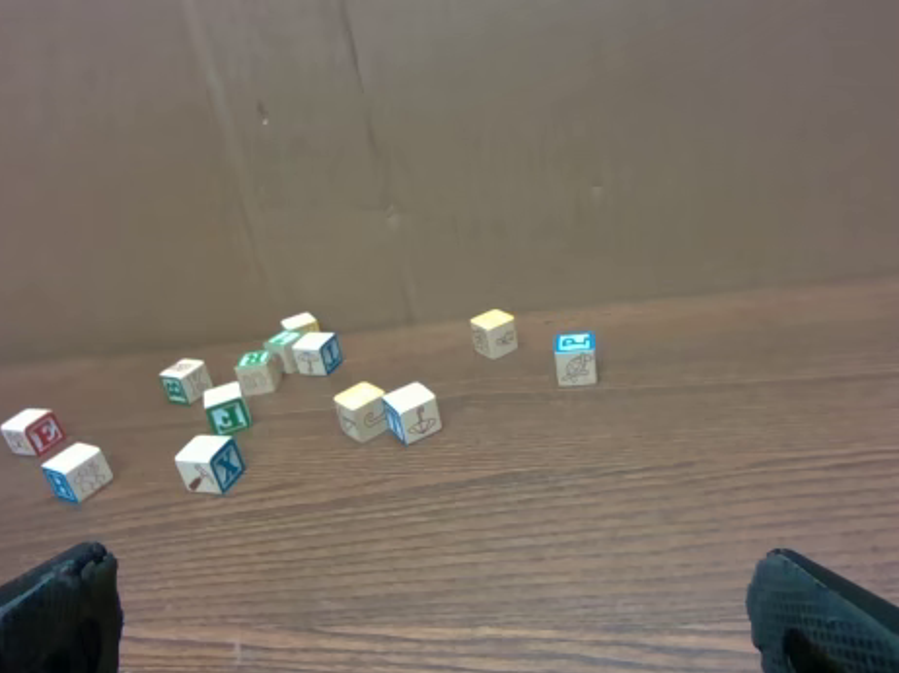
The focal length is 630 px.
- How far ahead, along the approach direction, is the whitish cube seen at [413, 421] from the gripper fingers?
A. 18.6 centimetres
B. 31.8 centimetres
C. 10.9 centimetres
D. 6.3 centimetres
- B
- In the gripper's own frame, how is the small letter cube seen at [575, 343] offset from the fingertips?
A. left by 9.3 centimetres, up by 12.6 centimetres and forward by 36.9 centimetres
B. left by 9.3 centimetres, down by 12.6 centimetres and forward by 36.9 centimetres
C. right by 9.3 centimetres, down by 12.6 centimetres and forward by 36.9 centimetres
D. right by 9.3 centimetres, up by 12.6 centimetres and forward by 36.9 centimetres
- C
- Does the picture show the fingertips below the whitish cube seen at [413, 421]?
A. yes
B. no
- A
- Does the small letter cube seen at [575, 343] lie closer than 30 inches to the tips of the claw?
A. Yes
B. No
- A
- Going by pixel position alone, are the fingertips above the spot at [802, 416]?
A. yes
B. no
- B
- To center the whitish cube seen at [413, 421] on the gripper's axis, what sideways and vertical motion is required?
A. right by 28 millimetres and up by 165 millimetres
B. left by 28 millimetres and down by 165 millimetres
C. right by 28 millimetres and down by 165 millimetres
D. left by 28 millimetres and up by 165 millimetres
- B
